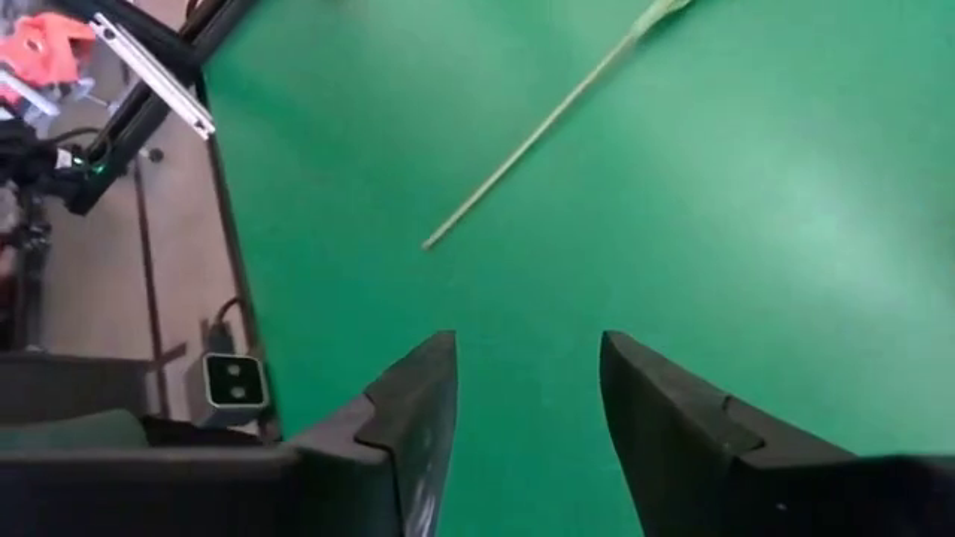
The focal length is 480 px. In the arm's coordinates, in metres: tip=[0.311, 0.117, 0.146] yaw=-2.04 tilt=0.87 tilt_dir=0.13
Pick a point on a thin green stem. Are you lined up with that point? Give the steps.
Thin green stem: at (539, 127)
Going straight down, the gripper lands at: (683, 394)
Gap right in the picture ≈ -0.063 m
Gap up in the picture ≈ 0.166 m
Picture right, in the arm's axes = (cos(yaw), sin(yaw)) = (cos(-2.04), sin(-2.04)) = (-0.452, -0.892)
Picture up, in the arm's axes = (-sin(yaw), cos(yaw)) = (0.892, -0.452)
Move = gap right · picture right + gap up · picture up = -0.063 · (-0.452, -0.892) + 0.166 · (0.892, -0.452) = (0.177, -0.019) m
New position = tip + move = (0.311, 0.117) + (0.177, -0.019) = (0.488, 0.098) m
Length of the move = √(0.177² + (-0.019)²) = 0.178 m
Lined up (within 0.02 m)? 0.178 ≥ 0.02, so no
